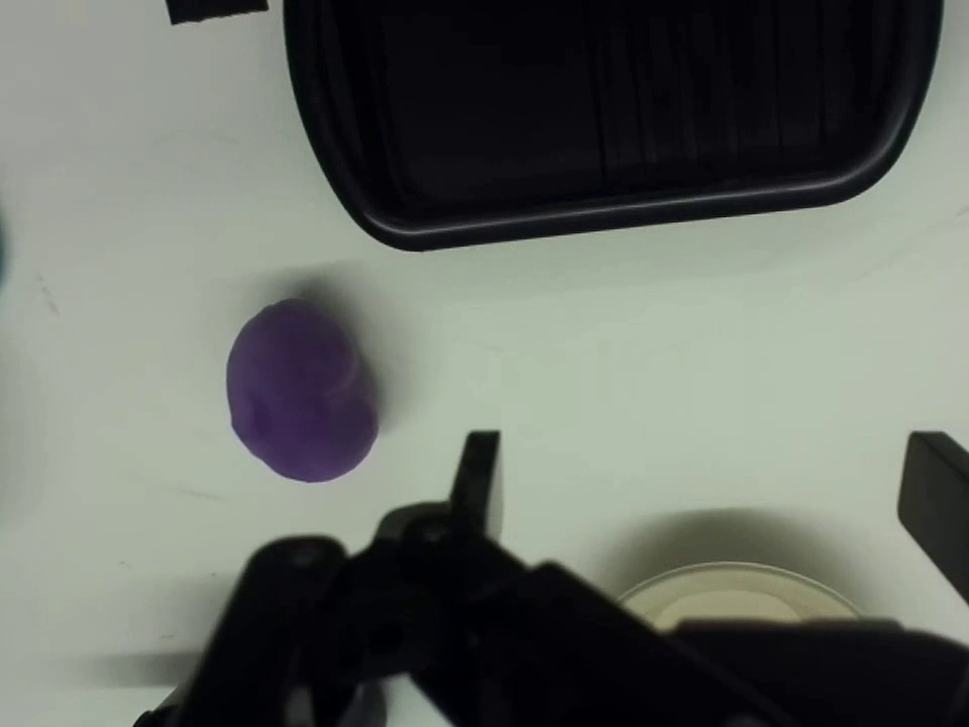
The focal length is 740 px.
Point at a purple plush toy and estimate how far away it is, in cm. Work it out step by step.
Position in the image: (304, 420)
Opposite edges: (265, 308), (327, 480)
Size in pixels = √((327 − 265)² + (480 − 308)²) = 183 px
Real size ≈ 8.6 cm
Distance from the camera = focal length × real size / size in pixels = 740 × 8.6 / 183 = 34.8 cm
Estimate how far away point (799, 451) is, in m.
0.360
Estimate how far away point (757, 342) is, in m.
0.346
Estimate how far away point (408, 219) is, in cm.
33.1
